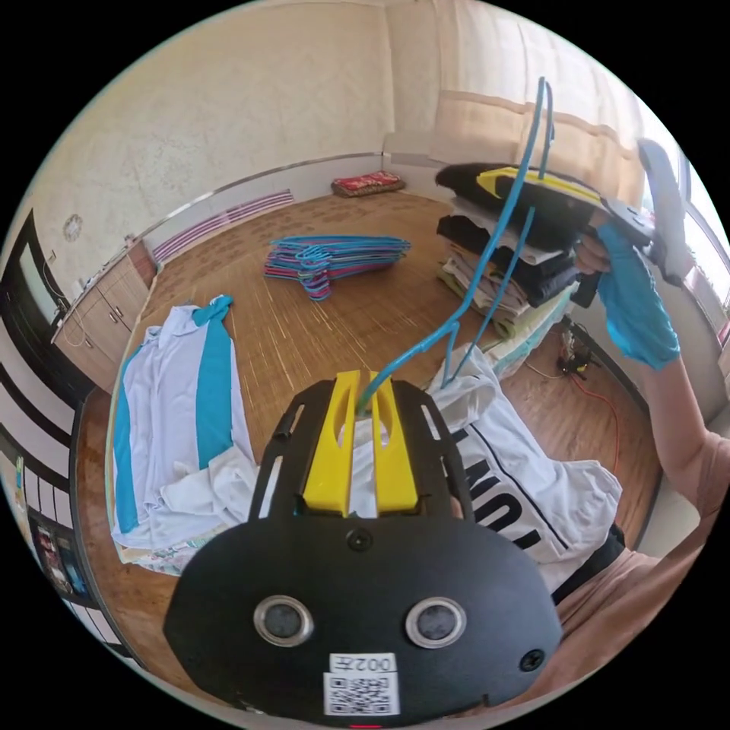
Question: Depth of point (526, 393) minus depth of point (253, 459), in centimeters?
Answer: 59.3

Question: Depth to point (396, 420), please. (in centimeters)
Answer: 8.9

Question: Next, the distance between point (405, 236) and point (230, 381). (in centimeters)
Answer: 86.2

